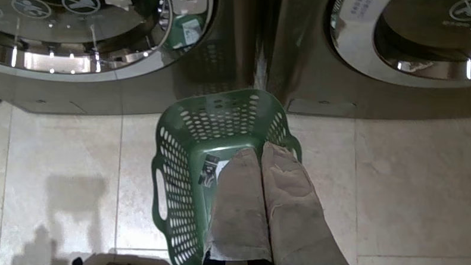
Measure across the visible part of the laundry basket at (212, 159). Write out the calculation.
Physical size ≈ 36.5 cm
Opposite edges: (156, 226), (269, 93)
Apparent size = √((269 - 156)² + (226 - 93)²) = 175 px
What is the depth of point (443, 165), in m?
1.07
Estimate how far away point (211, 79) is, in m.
0.88
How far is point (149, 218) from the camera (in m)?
1.09
